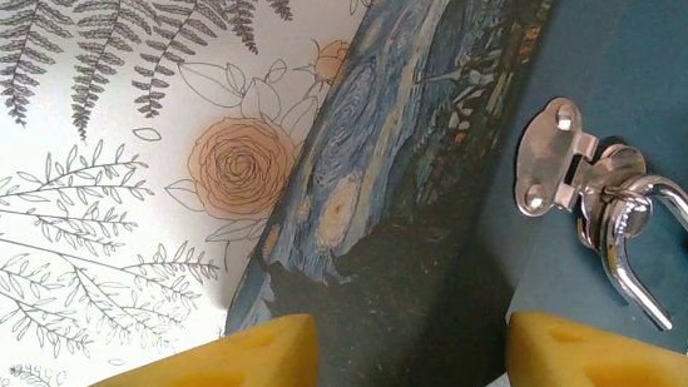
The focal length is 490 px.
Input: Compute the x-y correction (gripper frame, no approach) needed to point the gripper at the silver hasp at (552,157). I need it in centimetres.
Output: 2.4 centimetres to the right, 3.3 centimetres up
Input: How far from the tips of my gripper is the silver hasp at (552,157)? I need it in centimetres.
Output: 4.2 centimetres
